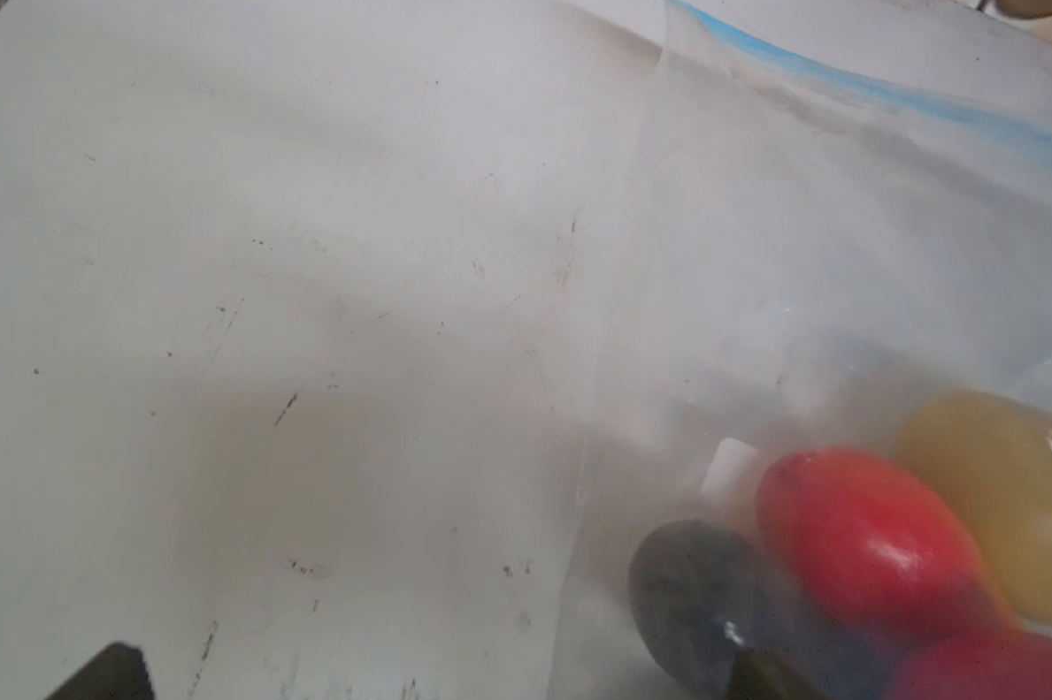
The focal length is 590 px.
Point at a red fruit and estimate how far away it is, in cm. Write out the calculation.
Pixel: (870, 539)
Edge pixels: (819, 607), (942, 501)
Size in the image = √((942 − 819)² + (607 − 501)²) = 162 px
Actual size ≈ 4.3 cm
Distance = focal length × actual size / size in the image = 590 × 4.3 / 162 = 15.7 cm
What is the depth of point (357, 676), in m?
0.163
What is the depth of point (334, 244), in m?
0.208
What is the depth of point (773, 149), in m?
0.271
